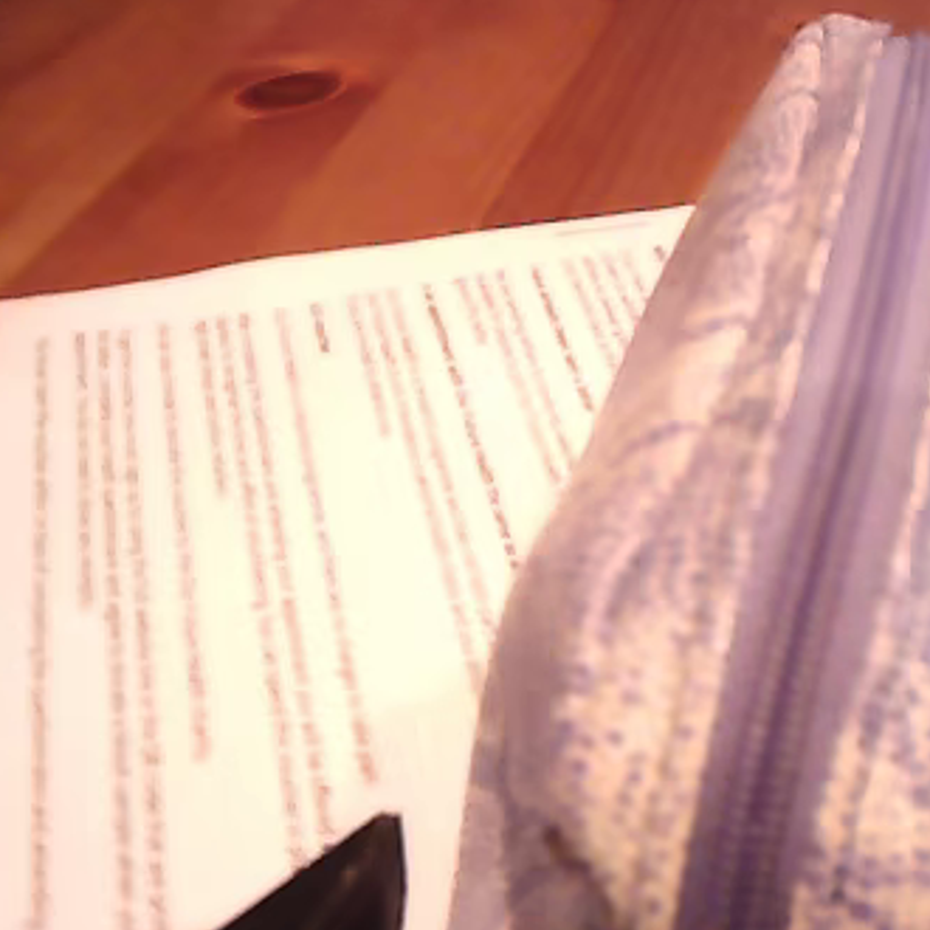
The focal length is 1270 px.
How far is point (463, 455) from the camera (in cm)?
25.5
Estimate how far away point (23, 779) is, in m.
0.20
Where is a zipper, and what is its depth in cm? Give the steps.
Location: (841, 477)
Endpoints: (735, 624), (864, 656)
Span in the image = √((864 − 735)² + (656 − 624)²) = 133 px
Actual span ≈ 1.1 cm
Depth = focal length × actual span ÷ span in the image = 1270 × 1.1 ÷ 133 = 10.5 cm
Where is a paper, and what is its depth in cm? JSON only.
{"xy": [102, 646], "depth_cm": 22.1}
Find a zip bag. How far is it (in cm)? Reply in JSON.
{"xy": [722, 824], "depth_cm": 9.9}
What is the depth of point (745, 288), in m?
0.12
